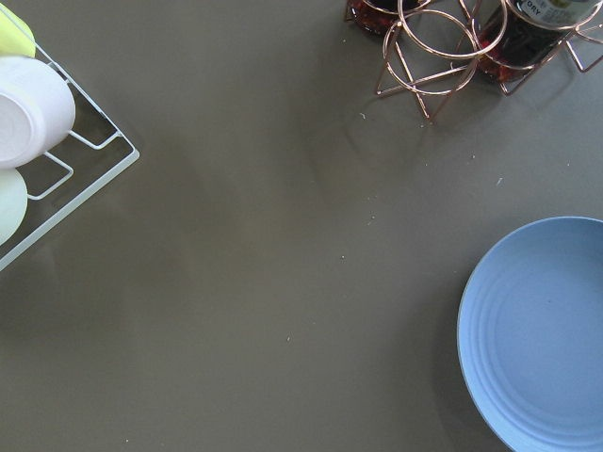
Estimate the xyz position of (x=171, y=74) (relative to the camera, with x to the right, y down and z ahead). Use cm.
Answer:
(-13.3, -15.6, 44.5)

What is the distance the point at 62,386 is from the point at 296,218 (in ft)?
0.842

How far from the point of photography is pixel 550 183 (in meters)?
0.437

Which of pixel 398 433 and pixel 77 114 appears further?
pixel 77 114

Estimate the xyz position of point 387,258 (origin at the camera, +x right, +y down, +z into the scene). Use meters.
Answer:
(0.082, 0.028, 0.417)

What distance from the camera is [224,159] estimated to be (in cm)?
43.0

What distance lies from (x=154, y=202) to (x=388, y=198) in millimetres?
226

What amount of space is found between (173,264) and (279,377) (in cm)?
14.2

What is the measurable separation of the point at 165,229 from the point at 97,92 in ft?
0.519

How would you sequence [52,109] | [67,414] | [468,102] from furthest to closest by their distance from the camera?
[468,102] → [67,414] → [52,109]

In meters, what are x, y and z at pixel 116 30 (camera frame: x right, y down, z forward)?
(-0.192, -0.205, 0.453)

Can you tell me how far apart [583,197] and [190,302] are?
0.397 metres

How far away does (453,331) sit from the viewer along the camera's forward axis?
407mm

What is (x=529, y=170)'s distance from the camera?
439 millimetres

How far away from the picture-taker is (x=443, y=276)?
0.416 meters

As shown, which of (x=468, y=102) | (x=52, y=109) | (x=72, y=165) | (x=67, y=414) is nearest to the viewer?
(x=52, y=109)

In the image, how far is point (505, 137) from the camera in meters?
0.444

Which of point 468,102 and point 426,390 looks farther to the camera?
point 468,102

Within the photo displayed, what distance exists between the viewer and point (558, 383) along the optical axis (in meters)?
0.399

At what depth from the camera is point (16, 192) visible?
32.1 centimetres

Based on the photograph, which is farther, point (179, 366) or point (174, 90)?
point (174, 90)

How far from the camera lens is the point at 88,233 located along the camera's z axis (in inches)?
16.25

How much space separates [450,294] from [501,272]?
5.0 centimetres
